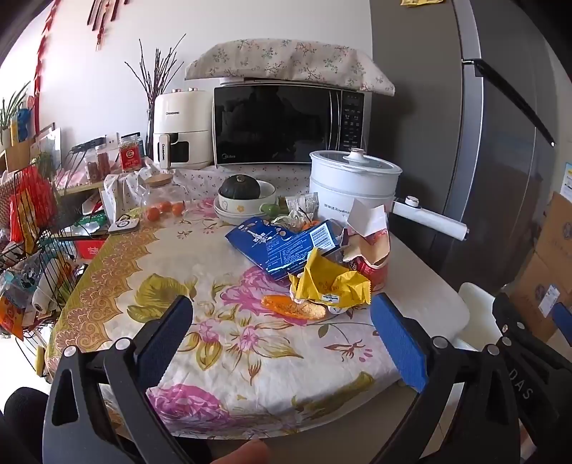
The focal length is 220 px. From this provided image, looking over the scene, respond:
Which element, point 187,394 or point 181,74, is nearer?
point 187,394

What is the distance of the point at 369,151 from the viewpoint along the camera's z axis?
0.902 meters

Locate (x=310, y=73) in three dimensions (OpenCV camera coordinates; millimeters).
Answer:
(82, -458, 491)

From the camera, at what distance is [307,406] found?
210mm

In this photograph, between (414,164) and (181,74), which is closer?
(414,164)

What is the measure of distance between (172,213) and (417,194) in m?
0.771

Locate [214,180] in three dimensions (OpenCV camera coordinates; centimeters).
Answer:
(-22.0, -18.4, 68.6)

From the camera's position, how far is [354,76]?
487mm

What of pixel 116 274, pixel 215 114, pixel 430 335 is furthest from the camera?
pixel 215 114

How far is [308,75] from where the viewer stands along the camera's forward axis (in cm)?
49.4

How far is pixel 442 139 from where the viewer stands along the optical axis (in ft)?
1.456

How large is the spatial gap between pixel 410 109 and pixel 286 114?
0.424m

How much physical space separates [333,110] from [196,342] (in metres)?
0.662

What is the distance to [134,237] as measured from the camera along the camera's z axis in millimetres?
493

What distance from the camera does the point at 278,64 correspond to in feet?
1.537

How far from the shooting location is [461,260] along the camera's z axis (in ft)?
1.611

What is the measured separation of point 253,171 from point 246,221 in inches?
9.78

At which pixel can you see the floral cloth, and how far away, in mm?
[229, 321], 305 mm
